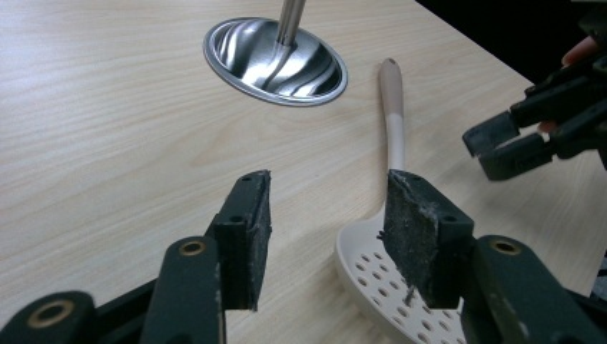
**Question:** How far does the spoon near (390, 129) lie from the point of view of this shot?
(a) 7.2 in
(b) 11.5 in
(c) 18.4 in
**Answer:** b

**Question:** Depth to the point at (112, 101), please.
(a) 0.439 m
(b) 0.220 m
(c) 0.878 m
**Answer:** b

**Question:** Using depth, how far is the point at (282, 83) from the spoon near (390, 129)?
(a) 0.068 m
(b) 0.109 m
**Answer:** b

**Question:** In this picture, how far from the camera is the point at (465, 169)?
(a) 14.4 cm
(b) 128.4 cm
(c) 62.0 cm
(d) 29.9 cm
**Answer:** d

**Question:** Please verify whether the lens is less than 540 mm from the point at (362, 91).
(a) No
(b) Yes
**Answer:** b

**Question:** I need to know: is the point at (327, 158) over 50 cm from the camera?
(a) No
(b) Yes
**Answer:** a

